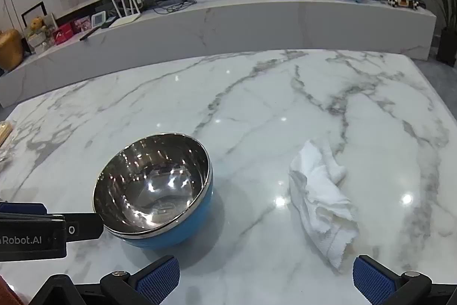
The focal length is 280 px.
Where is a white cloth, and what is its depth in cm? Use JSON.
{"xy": [323, 203], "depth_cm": 25.3}
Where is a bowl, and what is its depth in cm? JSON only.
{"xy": [153, 186], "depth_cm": 29.5}
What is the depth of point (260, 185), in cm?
32.5
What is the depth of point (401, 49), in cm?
129.2
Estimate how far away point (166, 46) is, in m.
1.349
